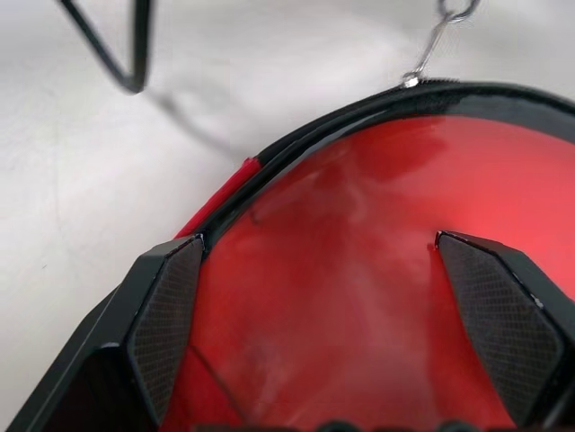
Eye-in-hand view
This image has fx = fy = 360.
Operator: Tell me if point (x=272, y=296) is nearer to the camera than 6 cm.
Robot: No
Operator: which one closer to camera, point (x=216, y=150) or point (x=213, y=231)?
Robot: Point (x=213, y=231)
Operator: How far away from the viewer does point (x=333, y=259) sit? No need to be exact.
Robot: 10 cm
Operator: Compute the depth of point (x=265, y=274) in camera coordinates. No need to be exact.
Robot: 10 cm
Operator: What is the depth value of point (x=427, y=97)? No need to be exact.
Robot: 12 cm
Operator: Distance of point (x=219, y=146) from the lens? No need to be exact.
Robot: 13 cm
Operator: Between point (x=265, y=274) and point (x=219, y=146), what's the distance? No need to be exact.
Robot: 6 cm
